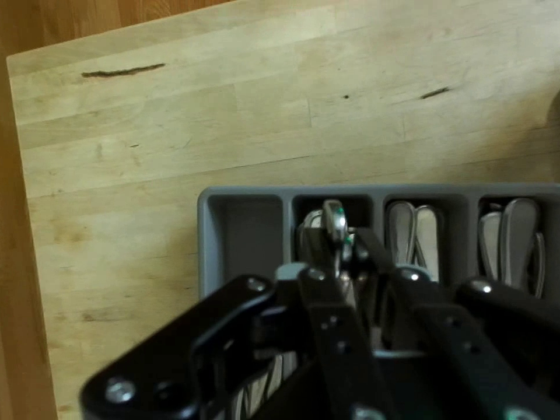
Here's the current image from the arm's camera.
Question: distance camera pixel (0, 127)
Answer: 140.9 cm

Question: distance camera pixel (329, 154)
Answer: 35.0 cm

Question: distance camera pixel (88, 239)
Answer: 39.0 cm

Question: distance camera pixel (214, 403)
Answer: 9.5 cm

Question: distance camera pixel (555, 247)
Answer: 29.6 cm

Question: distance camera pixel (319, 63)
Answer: 34.8 cm

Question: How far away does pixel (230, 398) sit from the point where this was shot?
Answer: 10.7 cm

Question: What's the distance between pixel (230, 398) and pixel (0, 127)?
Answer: 163.4 cm

